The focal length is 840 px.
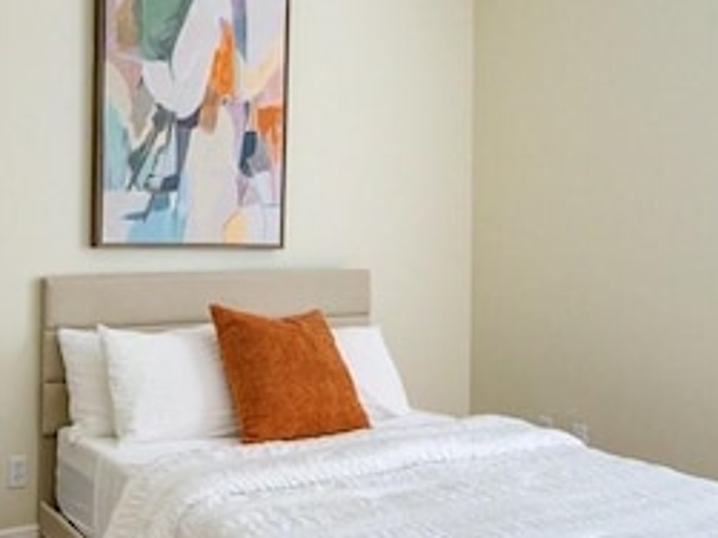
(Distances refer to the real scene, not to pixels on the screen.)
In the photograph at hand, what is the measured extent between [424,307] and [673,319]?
1.10 meters

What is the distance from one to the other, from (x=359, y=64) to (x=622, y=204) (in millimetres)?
1287

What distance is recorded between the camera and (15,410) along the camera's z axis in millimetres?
2939

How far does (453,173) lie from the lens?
4.47 metres

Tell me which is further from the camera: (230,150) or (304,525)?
(230,150)

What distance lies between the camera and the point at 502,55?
437 centimetres

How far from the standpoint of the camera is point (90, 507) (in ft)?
8.79

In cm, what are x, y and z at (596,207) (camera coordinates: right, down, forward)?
(98, -28, 401)

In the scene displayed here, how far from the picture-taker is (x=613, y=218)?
3951mm

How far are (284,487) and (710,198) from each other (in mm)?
2186

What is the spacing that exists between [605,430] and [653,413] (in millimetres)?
244

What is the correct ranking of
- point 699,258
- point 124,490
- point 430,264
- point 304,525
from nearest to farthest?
point 304,525, point 124,490, point 699,258, point 430,264

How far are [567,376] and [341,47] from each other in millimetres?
1816

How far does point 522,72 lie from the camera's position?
4275 mm

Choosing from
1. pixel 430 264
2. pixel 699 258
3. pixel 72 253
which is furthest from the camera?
pixel 430 264

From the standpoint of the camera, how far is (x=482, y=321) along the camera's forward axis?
453 centimetres

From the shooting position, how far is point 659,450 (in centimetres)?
384

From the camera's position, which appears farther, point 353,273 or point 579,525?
point 353,273

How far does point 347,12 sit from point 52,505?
2.54 m

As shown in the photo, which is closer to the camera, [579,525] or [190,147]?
[579,525]

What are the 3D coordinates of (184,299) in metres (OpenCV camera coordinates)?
(-0.71, 0.12, 3.32)

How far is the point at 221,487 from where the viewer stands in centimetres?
222

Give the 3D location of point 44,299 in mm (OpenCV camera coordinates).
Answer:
(-1180, 115, 2974)
